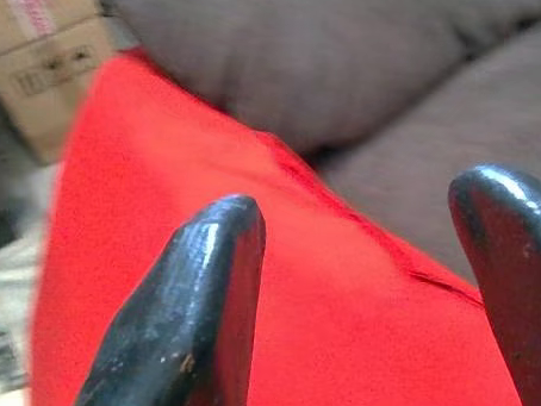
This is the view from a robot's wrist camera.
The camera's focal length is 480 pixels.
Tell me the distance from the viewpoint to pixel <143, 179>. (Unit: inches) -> 10.2 inches
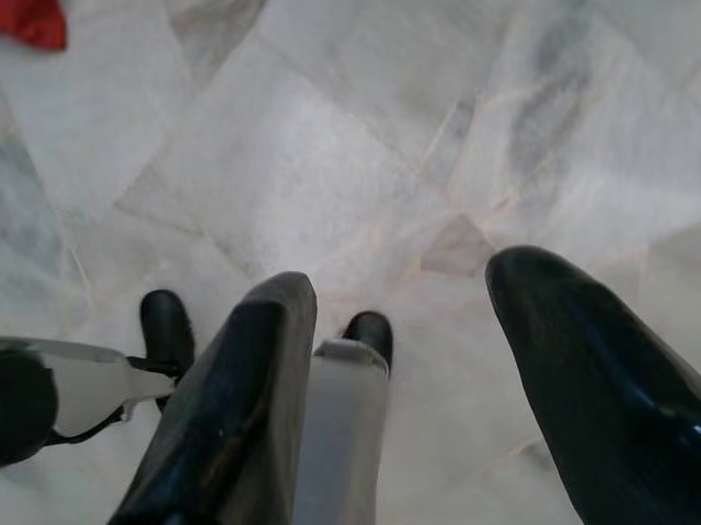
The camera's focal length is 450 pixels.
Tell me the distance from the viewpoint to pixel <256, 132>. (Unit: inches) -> 25.4 inches
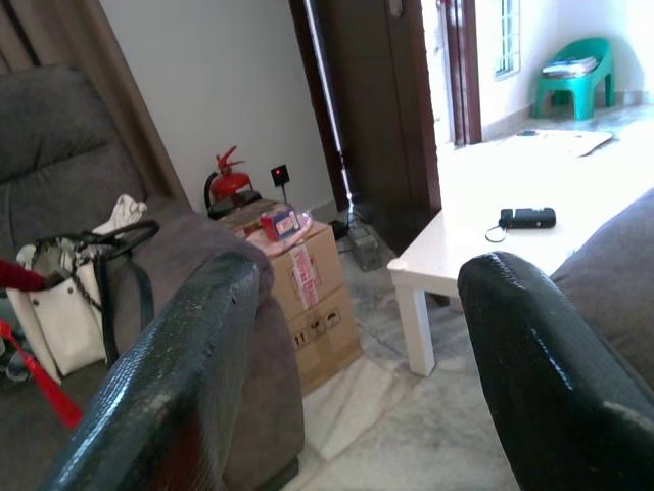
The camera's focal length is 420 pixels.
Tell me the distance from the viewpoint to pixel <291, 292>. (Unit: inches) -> 39.1 inches
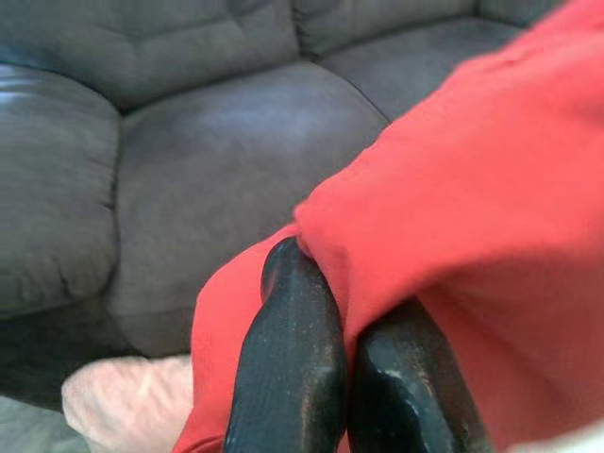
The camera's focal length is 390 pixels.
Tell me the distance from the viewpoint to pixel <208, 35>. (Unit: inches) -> 32.8 inches
